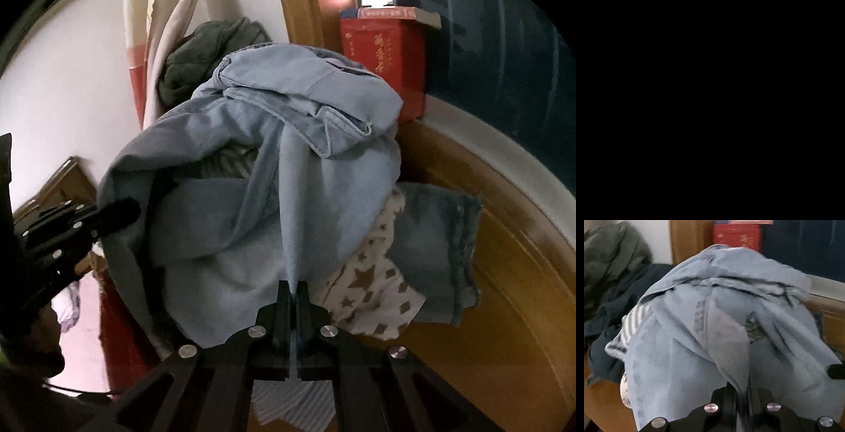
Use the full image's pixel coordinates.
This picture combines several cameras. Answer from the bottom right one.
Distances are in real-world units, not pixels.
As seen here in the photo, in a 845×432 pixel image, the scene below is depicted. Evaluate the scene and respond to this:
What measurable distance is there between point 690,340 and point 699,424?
65mm

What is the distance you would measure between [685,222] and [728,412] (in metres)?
0.408

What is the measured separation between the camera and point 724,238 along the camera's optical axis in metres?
0.389

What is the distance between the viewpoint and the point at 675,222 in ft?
1.177

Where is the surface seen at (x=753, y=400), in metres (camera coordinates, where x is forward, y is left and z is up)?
(0.082, -0.020, -0.039)

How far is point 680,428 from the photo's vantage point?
0.212 ft

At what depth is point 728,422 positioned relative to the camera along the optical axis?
73mm

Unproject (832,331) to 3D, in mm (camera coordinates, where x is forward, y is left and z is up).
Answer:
(356, -296, -13)

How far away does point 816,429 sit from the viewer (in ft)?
0.178

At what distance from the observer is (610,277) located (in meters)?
0.373

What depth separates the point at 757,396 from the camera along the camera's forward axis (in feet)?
0.278

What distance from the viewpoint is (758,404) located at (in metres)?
0.078
